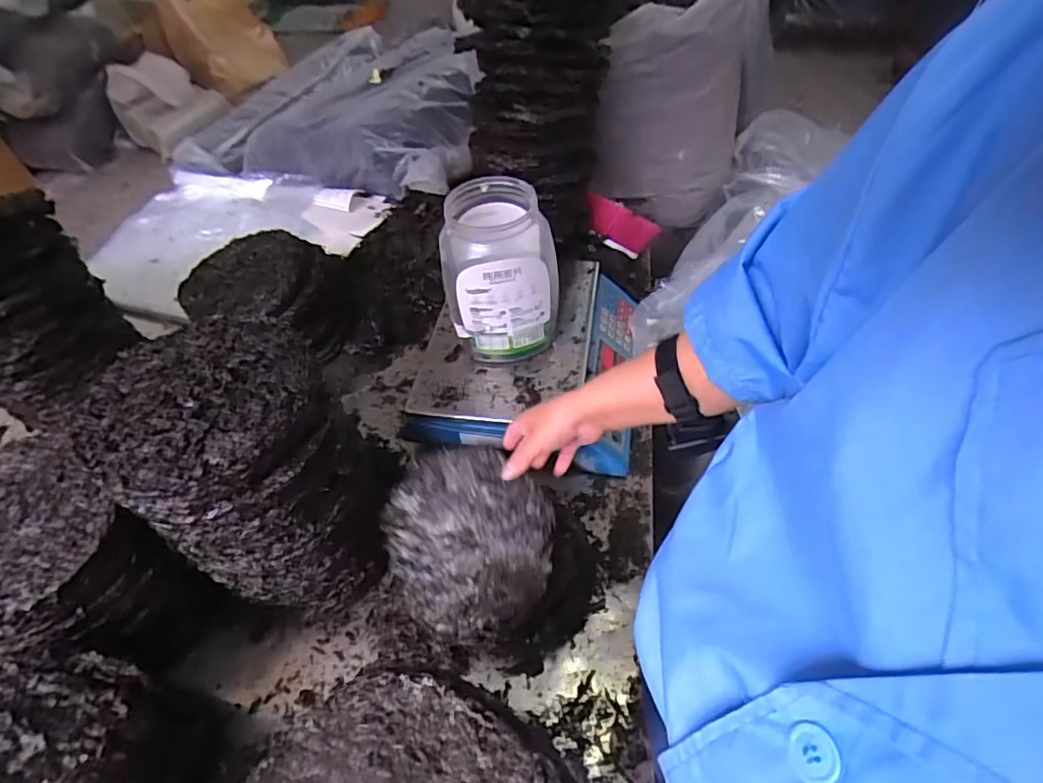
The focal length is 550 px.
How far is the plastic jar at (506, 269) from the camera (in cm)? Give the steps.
Endpoints: (486, 175), (513, 361)
Physical size ≈ 24.3 cm
Size in pixels = √((513 − 486)² + (361 − 175)²) = 188 px
Depth = focal length × physical size ÷ size in pixels = 550 × 24.3 ÷ 188 = 71.1 cm
